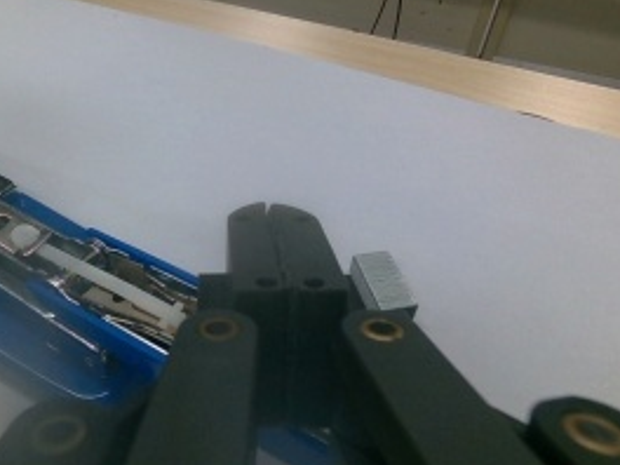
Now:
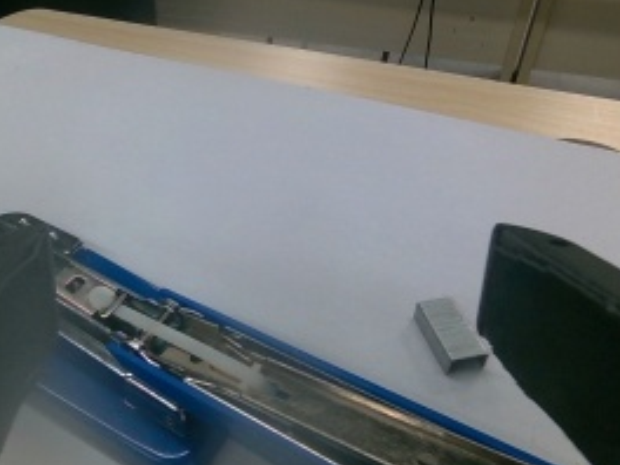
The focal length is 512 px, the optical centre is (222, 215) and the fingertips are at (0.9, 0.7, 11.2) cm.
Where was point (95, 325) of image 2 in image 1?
[16, 263]
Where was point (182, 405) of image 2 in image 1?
[103, 346]
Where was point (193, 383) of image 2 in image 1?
[112, 321]
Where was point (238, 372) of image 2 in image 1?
[159, 310]
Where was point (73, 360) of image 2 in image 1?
out of view
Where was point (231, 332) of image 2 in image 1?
[156, 272]
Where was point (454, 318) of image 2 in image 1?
[389, 271]
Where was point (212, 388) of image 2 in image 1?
[132, 326]
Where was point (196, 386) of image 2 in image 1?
[114, 324]
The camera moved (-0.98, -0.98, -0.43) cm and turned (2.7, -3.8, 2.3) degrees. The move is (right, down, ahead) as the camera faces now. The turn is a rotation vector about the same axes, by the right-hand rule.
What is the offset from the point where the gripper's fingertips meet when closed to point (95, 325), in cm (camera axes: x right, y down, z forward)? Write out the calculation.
Match in image 1: (16, 263)
Lens distortion: small
Without the rotation = (16, 263) rotated by (-2.7, 3.8, -2.3) degrees = (56, 293)
Disparity in x = 56 − 95 = -39 px
Pixels from centre = 56 − 222 = -166 px
Depth = (focal length × move right − pixels from centre × move ahead) ÷ disparity = (512 × (-0.98) − (-166) × (-0.43)) ÷ (-39) = (-501.76 − 71.38) ÷ (-39) = -573.14 ÷ (-39) = 14.7 cm
Right of the camera = (x − centre x) × depth ÷ focal length = (95 − 222) × 14.7 ÷ 512 = -3.6 cm
Down from the camera = (y − centre y) × depth ÷ focal length = (325 − 215) × 14.7 ÷ 512 = 3.2 cm
From the fingertips = (right, down, depth) − fingertips = (-3.6, 3.2, 14.7) − (0.9, 0.7, 11.2) = (-4.5, 2.5, 3.5) cm
Would the fingertips close on that exact spot? no
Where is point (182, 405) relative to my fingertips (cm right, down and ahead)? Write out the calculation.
Match in image 1: (103, 346)
Lens distortion: small
Without the rotation = (103, 346) rotated by (-2.7, 3.8, -2.3) degrees = (143, 374)
Disparity in x = 143 − 182 = -39 px
Pixels from centre = 143 − 222 = -79 px
Depth = (focal length × move right − pixels from centre × move ahead) ÷ disparity = (512 × (-0.98) − (-79) × (-0.43)) ÷ (-39) = (-501.76 − 33.97) ÷ (-39) = -535.73 ÷ (-39) = 13.7 cm
Right of the camera = (x − centre x) × depth ÷ focal length = (182 − 222) × 13.7 ÷ 512 = -1.1 cm
Down from the camera = (y − centre y) × depth ÷ focal length = (405 − 215) × 13.7 ÷ 512 = 5.1 cm
From the fingertips = (right, down, depth) − fingertips = (-1.1, 5.1, 13.7) − (0.9, 0.7, 11.2) = (-2.0, 4.4, 2.5) cm
Would the fingertips close on that exact spot? no
